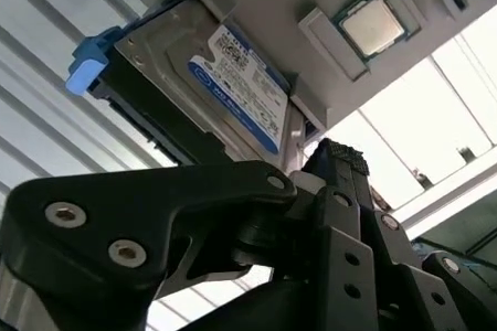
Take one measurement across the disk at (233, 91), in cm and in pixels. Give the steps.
True size ≈ 8.8 cm
Edges: (149, 21), (286, 135)
Size in pixels = √((286 - 149)² + (135 - 21)²) = 178 px
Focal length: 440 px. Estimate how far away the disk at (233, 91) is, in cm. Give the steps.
Distance = focal length × true size / size in pixels = 440 × 8.8 / 178 = 21.8 cm
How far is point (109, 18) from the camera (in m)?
0.298
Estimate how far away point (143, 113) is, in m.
0.169
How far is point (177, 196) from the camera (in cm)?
9.0
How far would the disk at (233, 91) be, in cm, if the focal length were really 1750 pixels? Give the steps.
Distance = focal length × true size / size in pixels = 1750 × 8.8 / 178 = 86.5 cm
